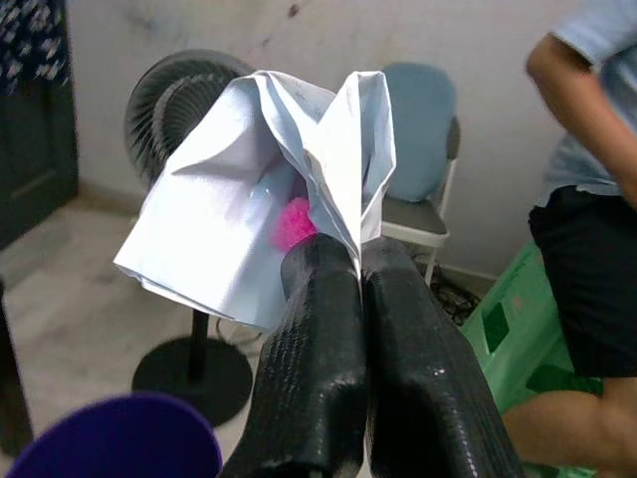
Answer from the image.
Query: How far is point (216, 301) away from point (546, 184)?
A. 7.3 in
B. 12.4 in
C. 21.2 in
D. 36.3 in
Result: D. 36.3 in
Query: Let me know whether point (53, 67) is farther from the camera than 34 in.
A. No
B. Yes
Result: B. Yes
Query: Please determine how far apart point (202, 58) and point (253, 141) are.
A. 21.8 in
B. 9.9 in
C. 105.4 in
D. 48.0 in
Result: A. 21.8 in
